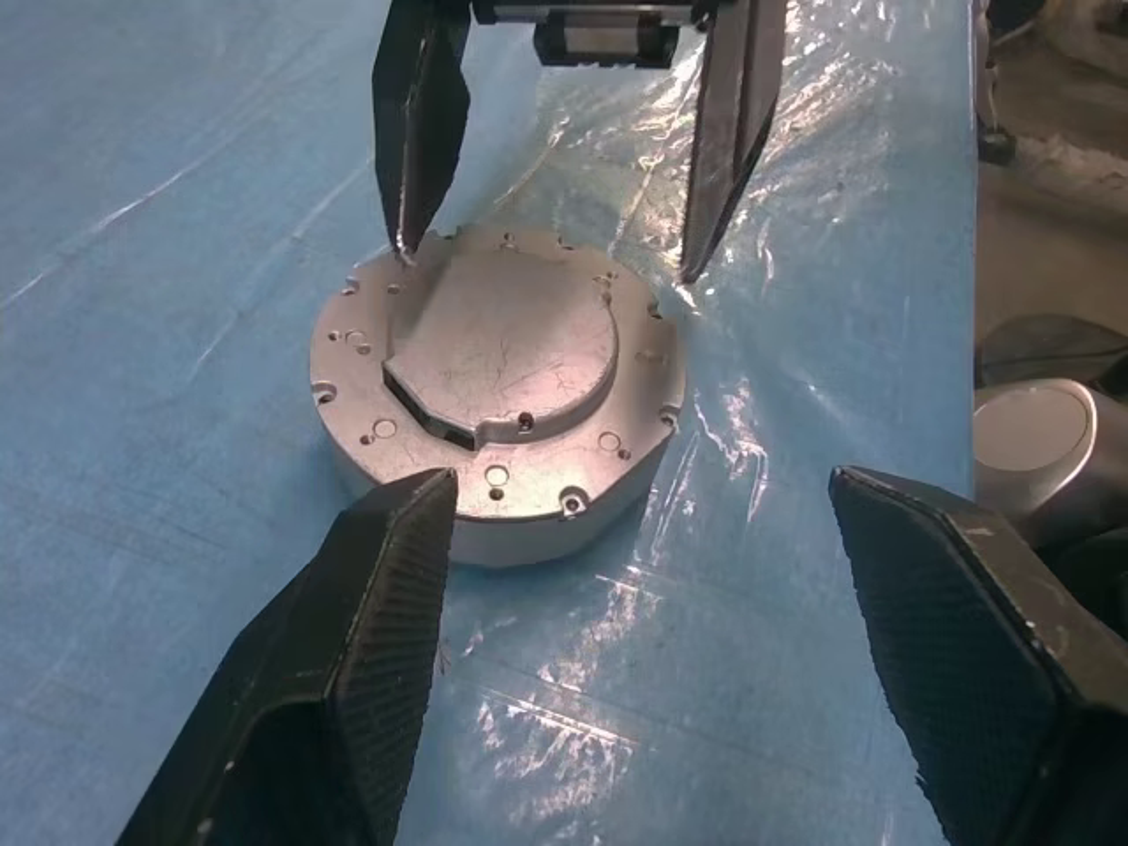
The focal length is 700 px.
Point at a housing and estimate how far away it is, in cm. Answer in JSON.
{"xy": [513, 512], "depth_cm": 15.2}
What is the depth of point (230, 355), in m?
0.216
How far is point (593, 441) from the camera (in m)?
0.164
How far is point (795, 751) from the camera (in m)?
0.171
